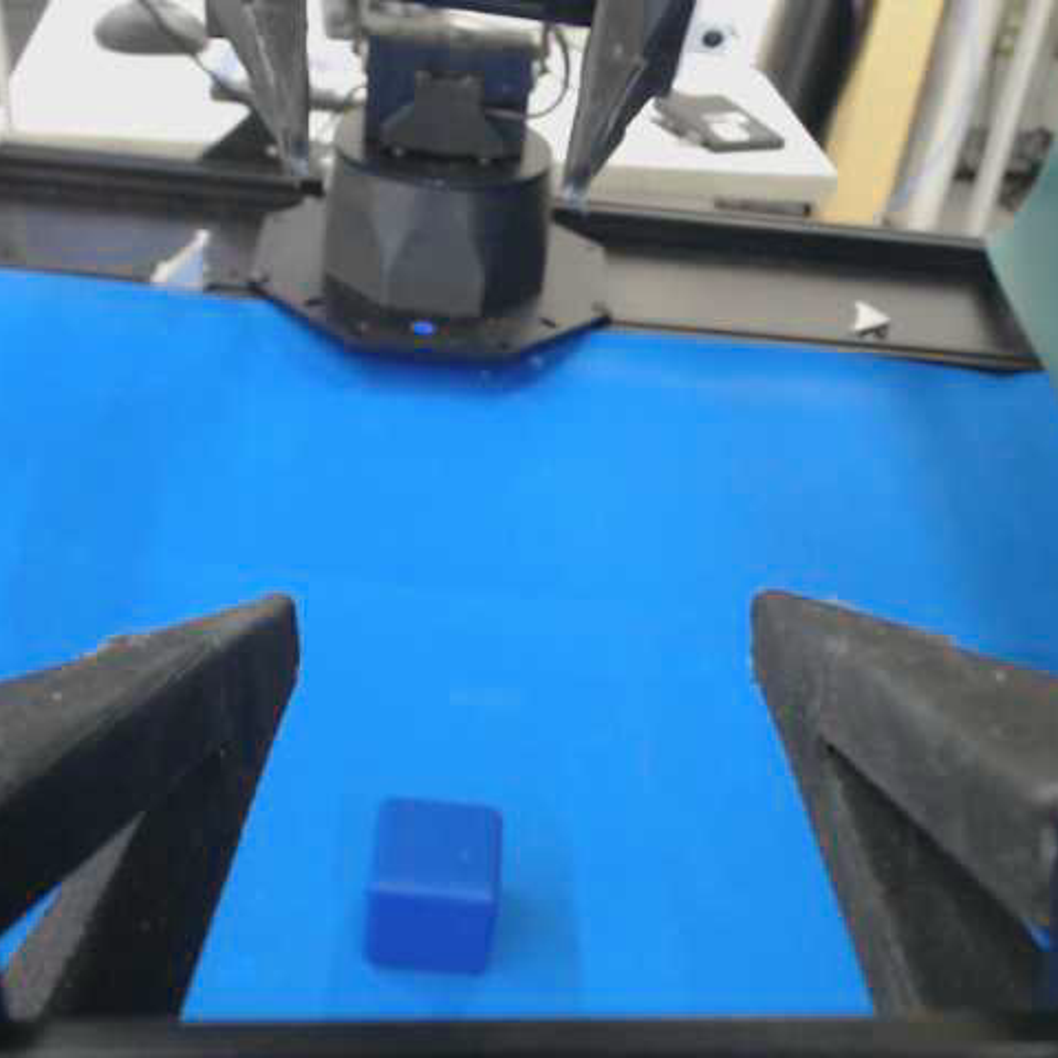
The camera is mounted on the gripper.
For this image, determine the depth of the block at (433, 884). 43.0 cm
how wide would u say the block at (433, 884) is 3.9 cm
